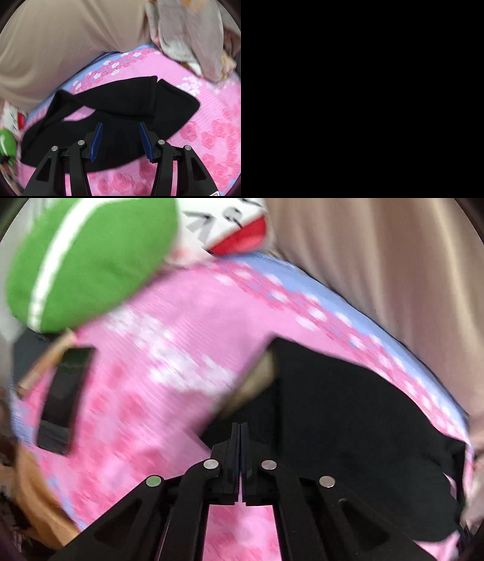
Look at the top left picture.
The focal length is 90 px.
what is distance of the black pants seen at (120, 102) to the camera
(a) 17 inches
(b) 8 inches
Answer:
(b) 8 inches
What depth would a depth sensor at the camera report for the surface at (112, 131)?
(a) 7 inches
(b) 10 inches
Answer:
(a) 7 inches
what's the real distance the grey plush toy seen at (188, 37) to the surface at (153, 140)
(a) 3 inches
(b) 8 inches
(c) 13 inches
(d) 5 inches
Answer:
(c) 13 inches
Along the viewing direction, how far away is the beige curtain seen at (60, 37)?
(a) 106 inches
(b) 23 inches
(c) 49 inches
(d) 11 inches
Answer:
(d) 11 inches
